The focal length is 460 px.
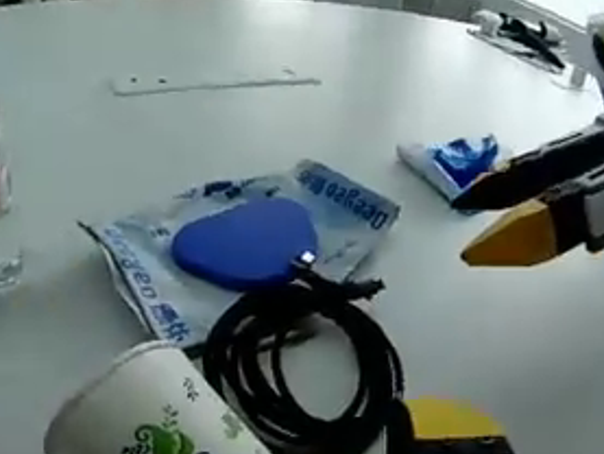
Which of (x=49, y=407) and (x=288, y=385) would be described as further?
(x=288, y=385)

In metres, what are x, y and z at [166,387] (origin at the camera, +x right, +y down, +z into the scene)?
(-0.047, 0.060, 0.157)

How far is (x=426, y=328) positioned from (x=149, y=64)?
1.618 feet

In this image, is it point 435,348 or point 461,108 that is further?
point 461,108

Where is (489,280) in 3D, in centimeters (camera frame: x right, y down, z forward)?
(15.5, 4.3, 35.1)

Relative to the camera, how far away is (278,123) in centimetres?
49.2

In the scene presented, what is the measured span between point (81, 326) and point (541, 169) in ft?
0.94

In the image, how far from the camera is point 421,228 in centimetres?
39.0

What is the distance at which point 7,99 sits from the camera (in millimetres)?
428

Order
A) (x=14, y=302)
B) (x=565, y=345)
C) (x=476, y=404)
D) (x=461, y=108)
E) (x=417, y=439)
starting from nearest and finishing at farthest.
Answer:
(x=417, y=439)
(x=14, y=302)
(x=476, y=404)
(x=565, y=345)
(x=461, y=108)

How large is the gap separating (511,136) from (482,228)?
30.8cm

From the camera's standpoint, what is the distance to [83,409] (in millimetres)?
140

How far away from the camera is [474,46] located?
47.36 inches

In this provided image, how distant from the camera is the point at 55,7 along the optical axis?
2.577ft

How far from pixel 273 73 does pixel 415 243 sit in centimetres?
36.9

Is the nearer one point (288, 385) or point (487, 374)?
point (288, 385)

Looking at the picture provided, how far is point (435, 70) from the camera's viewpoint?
0.84 m

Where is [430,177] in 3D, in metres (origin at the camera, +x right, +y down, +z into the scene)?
(0.130, -0.047, 0.446)

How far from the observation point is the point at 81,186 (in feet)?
1.09

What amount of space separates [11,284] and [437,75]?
796mm

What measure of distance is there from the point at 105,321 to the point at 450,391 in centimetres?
20.9

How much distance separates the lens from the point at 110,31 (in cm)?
67.6

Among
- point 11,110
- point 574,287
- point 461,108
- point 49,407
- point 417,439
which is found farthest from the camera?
point 461,108
